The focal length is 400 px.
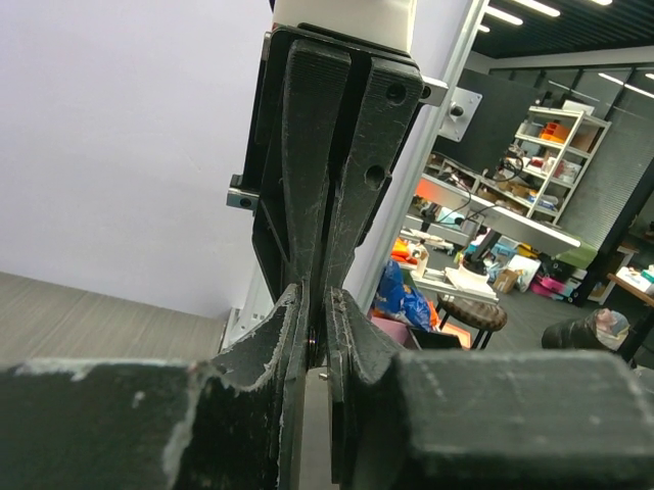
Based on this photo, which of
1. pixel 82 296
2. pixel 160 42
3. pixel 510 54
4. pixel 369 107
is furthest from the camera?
pixel 510 54

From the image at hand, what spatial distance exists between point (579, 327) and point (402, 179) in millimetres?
2770

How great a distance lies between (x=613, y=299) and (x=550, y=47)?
10.649 ft

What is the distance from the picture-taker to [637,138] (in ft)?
13.455

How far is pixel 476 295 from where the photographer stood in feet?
4.757

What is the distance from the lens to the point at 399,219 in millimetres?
878

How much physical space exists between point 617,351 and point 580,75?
141.74 inches

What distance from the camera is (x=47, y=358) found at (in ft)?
2.131

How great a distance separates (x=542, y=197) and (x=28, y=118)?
16.969 feet

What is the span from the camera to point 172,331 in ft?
2.656

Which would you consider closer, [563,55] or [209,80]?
[209,80]

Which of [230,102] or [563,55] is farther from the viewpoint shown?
[563,55]

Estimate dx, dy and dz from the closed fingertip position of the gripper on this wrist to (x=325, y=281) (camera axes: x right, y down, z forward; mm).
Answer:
(2, -5, 11)

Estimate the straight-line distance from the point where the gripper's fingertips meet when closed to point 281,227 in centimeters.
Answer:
4.6

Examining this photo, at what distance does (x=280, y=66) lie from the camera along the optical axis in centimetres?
15.7

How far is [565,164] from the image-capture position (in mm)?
4654

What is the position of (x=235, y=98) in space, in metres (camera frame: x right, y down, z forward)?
(-0.174, -0.280, 0.753)

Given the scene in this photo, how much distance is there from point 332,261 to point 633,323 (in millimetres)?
3636

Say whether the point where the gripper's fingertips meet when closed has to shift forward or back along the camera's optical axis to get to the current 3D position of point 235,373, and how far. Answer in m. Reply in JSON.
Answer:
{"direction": "back", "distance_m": 0.079}

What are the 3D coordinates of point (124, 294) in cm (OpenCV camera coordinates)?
(-45.3, 10.6, 88.6)

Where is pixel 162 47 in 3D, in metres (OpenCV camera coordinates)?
(-0.294, -0.356, 0.708)

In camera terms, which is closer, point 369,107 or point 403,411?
point 403,411

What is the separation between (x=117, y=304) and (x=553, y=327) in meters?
3.285

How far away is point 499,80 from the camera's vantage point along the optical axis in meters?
0.877

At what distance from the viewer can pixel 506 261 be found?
436.3cm

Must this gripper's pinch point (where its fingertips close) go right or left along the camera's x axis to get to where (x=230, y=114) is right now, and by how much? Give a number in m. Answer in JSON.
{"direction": "left", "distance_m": 0.183}

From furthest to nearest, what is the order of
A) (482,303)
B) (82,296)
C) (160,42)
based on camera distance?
(482,303), (82,296), (160,42)
